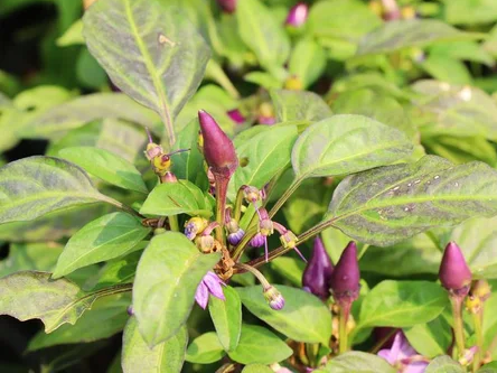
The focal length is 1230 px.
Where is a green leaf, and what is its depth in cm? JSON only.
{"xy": [419, 198], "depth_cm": 38.2}
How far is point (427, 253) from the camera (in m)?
0.454
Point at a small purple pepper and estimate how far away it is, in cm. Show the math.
Position in the image: (346, 278)
Endpoints: (346, 313), (350, 241)
Apparent size = sqrt((350 - 346)**2 + (313 - 241)**2) = 72 px
True size ~ 2.4 cm
Distance from the camera = focal length * true size / apparent size = 1230 * 2.4 / 72 = 41.0 cm
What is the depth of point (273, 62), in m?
0.522
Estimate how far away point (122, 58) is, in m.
0.428
